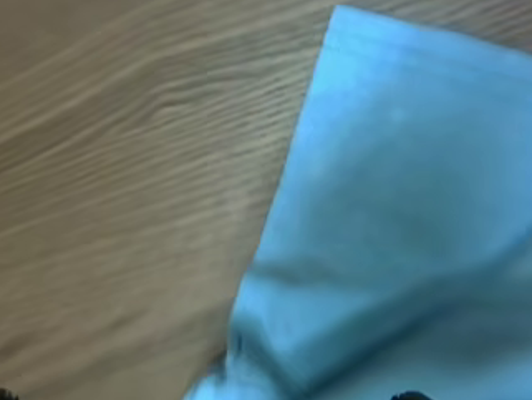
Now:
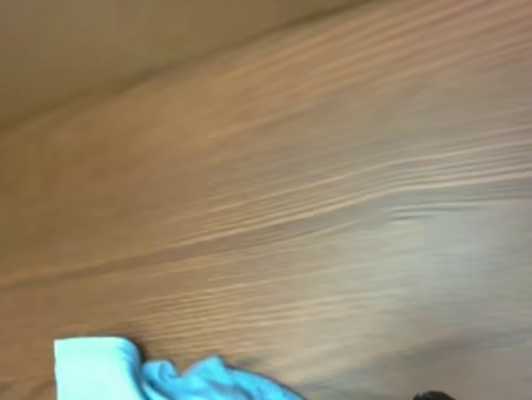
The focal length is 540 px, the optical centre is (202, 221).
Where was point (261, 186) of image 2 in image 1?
out of view
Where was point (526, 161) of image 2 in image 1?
out of view
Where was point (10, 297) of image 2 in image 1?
out of view
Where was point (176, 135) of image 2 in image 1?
out of view
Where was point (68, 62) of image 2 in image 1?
out of view
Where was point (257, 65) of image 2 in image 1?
out of view
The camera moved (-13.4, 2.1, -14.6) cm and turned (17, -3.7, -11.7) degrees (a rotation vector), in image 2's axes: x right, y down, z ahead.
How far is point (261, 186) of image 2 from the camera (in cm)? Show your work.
Same point in image 1: out of view, so can't triangulate
Estimated depth ≈ 42.8 cm
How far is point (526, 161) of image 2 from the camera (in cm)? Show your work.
Same point in image 1: out of view, so can't triangulate
Estimated depth ≈ 35.8 cm
